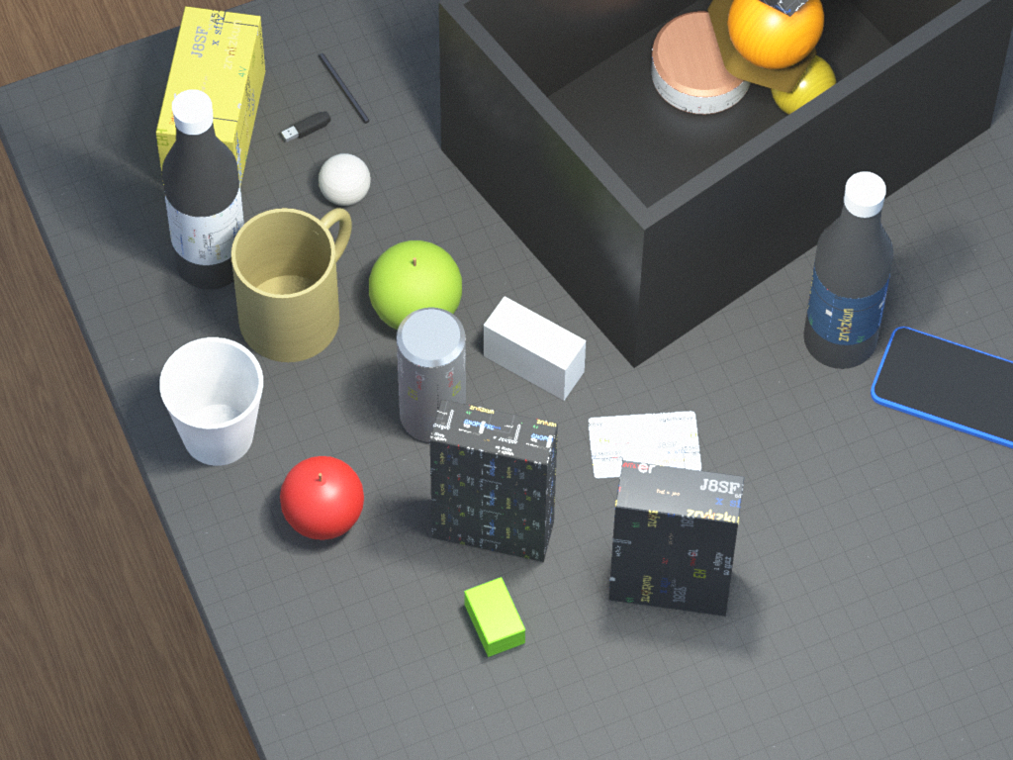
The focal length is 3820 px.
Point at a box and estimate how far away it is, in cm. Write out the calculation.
Position in the image: (675, 537)
Edge pixels: (614, 530), (734, 546)
Size in the image = √((734 - 614)² + (546 - 530)²) = 121 px
Real size ≈ 9.2 cm
Distance from the camera = focal length · real size / size in the image = 3820 · 9.2 / 121 = 290.4 cm
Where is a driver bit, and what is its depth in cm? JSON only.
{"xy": [343, 88], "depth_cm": 320.9}
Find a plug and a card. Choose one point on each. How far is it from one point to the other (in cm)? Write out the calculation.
Plug: at (307, 126), depth ≈ 318.3 cm
Card: at (644, 441), depth ≈ 305.6 cm
Gap across the image ≈ 38.0 cm
Depth gap = 318.3 - 305.6 = 12.7 cm
Distance = √(gap across the image² + depth gap²) = √(38.0² + 12.7²) = 40.1 cm
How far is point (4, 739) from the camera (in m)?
3.657
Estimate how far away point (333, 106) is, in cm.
320.6
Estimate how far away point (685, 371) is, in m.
3.088
